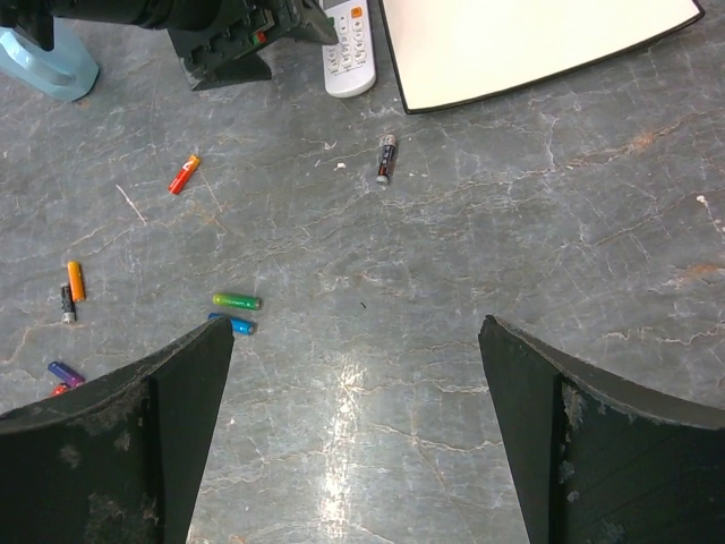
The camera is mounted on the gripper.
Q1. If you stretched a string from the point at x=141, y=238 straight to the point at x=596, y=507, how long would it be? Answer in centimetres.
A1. Best guess: 45.1cm.

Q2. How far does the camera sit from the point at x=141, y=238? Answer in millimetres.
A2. Roughly 439mm.

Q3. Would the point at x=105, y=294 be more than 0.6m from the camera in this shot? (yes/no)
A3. No

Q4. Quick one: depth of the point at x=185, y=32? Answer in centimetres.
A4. The depth is 30.7cm.

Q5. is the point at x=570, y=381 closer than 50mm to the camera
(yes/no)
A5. No

